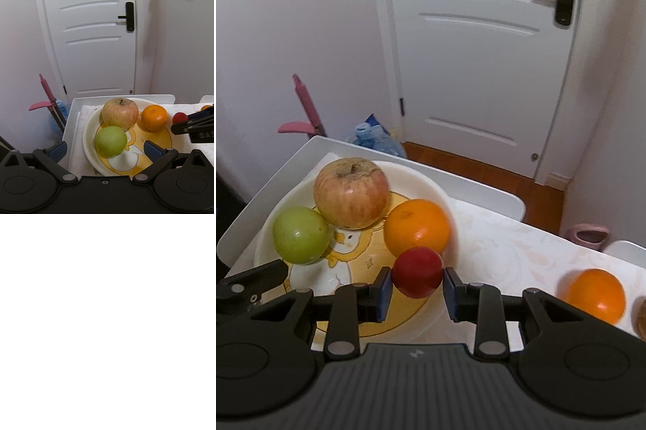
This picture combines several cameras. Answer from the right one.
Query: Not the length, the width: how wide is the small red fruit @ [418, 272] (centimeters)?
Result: 2.7 centimetres
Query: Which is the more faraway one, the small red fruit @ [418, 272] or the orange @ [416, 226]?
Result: the orange
